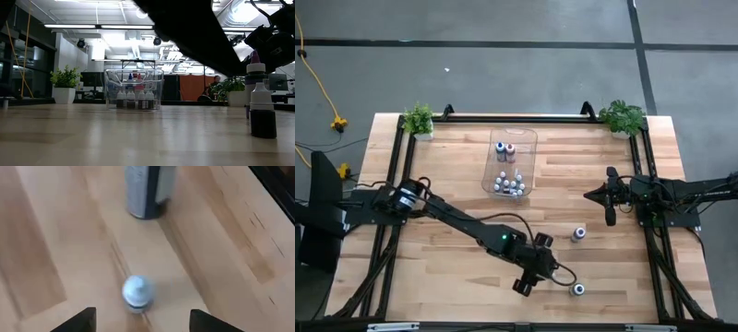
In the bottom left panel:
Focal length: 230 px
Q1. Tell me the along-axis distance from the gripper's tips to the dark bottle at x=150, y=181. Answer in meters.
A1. The dark bottle at x=150, y=181 is 0.059 m ahead.

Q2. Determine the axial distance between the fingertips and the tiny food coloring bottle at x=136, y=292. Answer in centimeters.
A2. Close to 2.0 cm.

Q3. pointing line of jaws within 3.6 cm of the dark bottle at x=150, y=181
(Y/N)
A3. N

